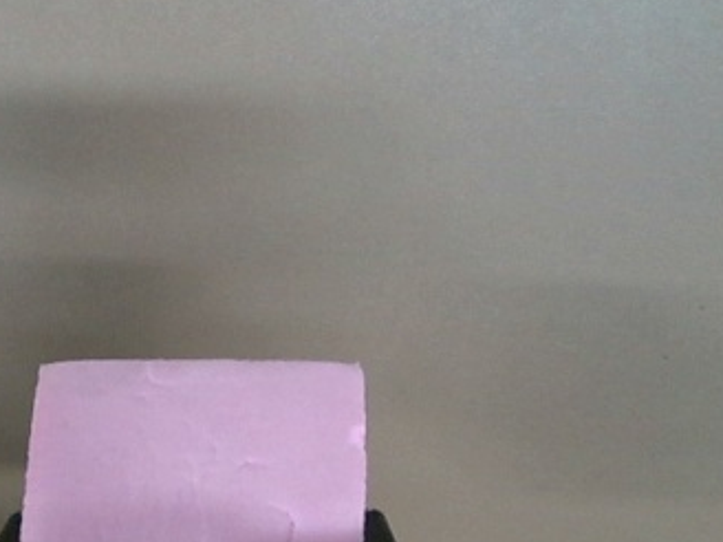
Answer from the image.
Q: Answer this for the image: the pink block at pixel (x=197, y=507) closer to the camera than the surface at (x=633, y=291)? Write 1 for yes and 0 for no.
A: 1
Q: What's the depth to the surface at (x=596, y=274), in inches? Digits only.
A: 12.5
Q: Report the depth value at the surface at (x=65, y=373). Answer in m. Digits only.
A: 0.145
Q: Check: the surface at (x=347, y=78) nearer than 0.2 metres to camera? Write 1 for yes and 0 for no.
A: 0
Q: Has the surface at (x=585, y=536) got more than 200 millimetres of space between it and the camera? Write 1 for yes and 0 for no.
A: 1
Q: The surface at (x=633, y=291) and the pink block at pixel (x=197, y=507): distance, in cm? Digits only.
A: 22.3
